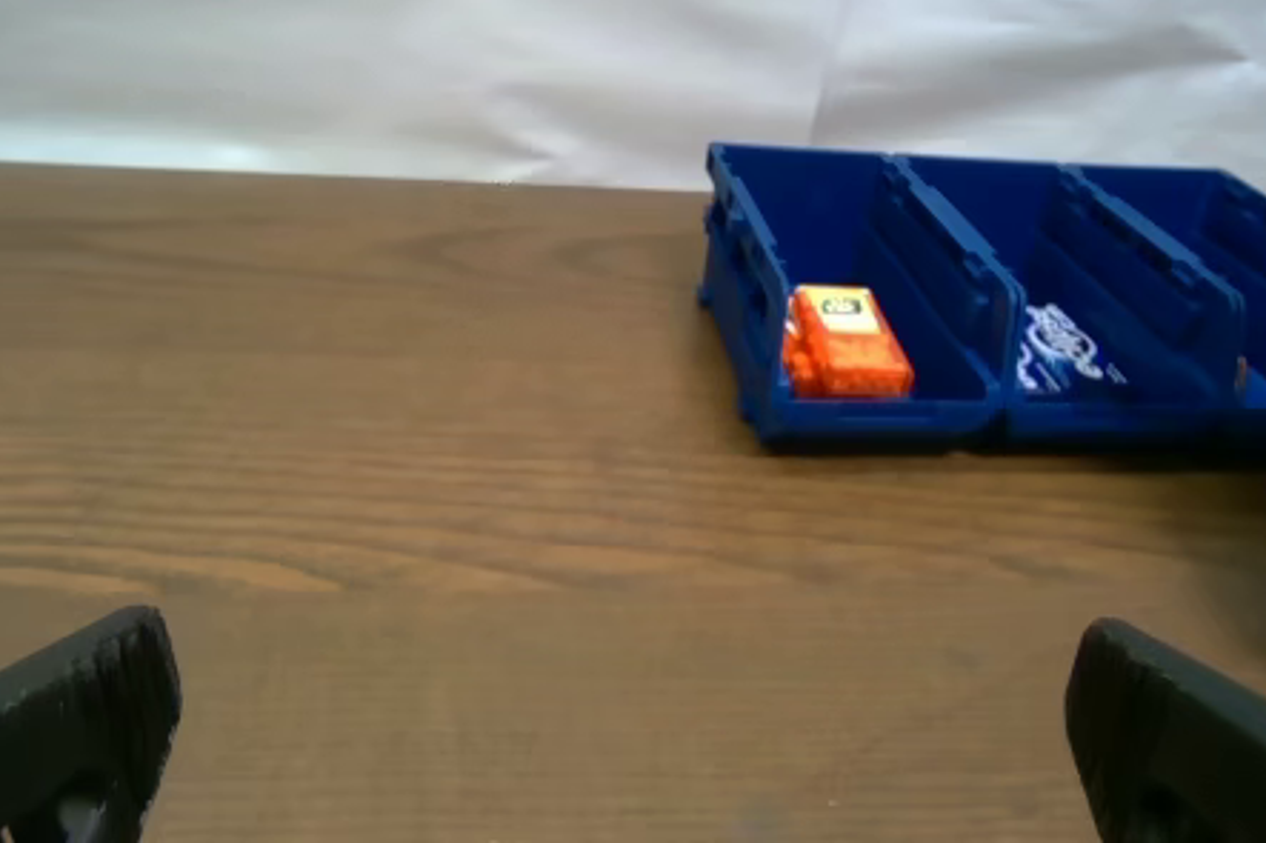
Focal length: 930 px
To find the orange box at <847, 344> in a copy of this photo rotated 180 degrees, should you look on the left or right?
left
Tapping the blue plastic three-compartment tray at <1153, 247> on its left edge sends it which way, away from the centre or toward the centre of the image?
away from the centre
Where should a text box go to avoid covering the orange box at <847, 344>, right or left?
left
